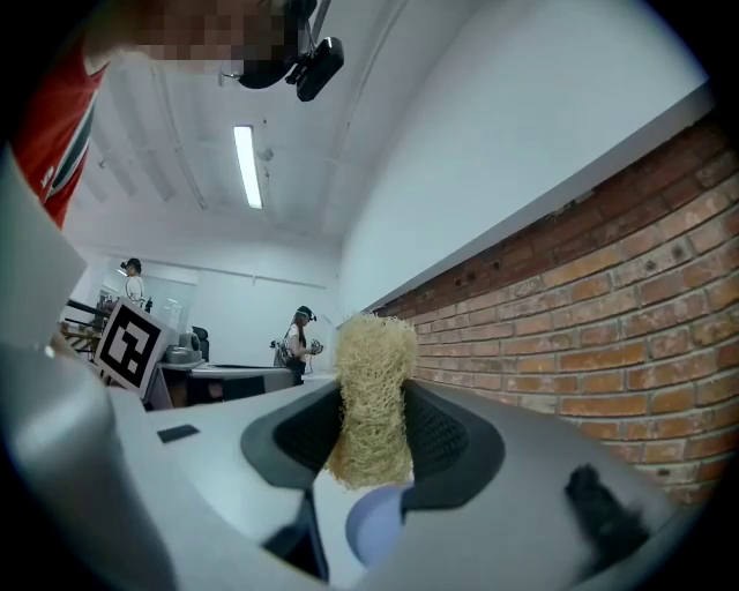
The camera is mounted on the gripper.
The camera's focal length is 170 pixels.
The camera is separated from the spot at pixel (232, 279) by 8.0 ft.
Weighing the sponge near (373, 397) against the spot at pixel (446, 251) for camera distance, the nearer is the sponge near (373, 397).
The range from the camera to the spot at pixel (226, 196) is 7.6 ft.
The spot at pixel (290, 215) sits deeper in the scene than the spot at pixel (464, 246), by 6.9 ft.
